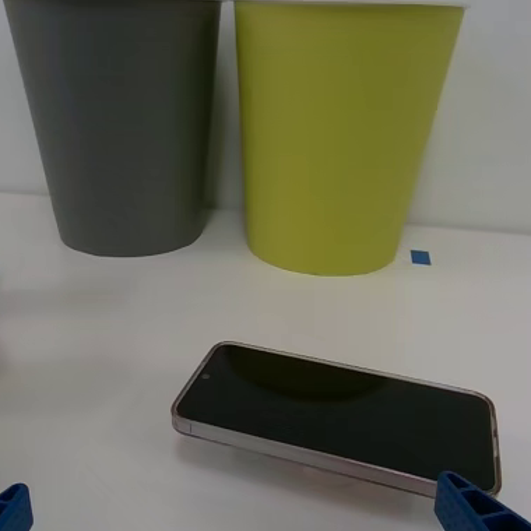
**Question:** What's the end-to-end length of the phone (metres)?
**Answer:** 0.164 m

